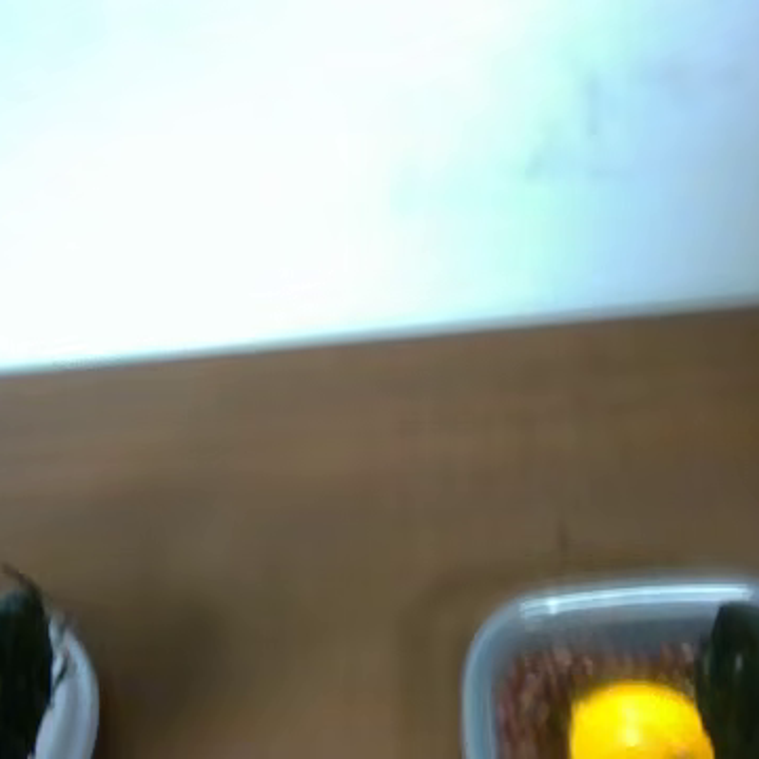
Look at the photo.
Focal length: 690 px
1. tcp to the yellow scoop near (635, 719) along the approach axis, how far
About 125 mm
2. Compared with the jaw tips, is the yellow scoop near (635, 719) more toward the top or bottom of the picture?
Bottom
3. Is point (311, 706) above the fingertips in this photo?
No
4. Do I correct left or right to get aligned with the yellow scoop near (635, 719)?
Right
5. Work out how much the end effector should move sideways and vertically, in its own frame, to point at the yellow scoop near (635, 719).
Right 103 mm and down 173 mm
